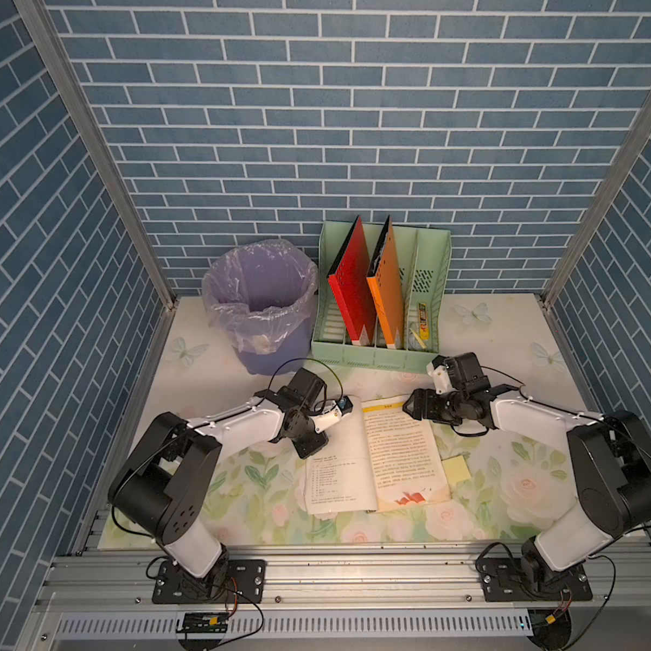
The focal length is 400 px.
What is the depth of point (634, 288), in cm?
91.5
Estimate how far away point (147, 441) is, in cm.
48.4
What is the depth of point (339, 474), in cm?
86.5
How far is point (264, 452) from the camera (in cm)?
92.0
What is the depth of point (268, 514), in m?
0.832
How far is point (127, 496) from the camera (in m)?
0.461
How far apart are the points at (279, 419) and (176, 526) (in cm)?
21.9
